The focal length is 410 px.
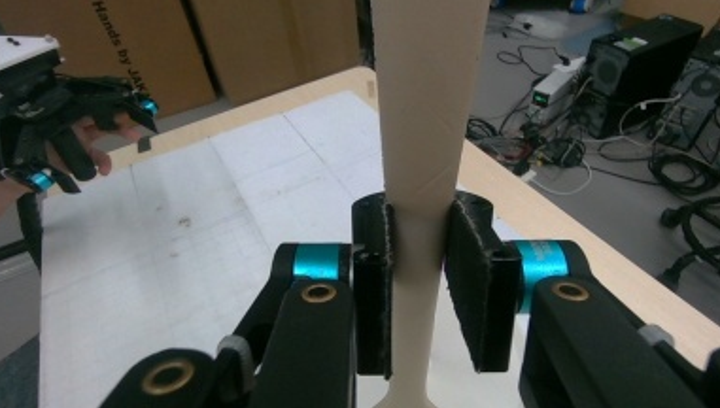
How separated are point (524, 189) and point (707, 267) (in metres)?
1.074

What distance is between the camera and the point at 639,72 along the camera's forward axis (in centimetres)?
142.7

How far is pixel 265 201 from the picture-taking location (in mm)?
558

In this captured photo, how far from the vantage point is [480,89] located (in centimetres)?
201.5

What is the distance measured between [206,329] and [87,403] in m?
0.116

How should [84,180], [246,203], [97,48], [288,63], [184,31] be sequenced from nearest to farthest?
[84,180] < [246,203] < [97,48] < [184,31] < [288,63]

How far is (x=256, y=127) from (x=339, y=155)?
172 millimetres

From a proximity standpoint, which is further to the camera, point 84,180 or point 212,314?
point 84,180

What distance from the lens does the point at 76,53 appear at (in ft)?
5.820

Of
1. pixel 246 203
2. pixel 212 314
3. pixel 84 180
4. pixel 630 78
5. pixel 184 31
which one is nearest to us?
pixel 212 314

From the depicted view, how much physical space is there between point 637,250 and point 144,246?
4.462 ft

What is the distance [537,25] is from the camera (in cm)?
247.2

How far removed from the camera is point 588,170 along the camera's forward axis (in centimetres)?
152.2

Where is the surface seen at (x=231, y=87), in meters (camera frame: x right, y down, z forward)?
(-0.641, -0.581, 2.089)

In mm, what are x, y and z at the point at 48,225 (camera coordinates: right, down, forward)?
(-421, 30, 568)

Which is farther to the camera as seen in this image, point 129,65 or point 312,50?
point 312,50

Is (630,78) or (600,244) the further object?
(630,78)

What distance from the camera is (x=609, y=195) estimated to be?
1424 millimetres

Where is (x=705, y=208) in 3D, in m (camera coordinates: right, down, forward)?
(1.110, 0.015, 1.265)

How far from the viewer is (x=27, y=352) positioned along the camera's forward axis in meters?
0.516

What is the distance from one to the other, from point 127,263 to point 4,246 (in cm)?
132.8

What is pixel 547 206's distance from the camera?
51.0 centimetres

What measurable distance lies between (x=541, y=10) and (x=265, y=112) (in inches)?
101.15
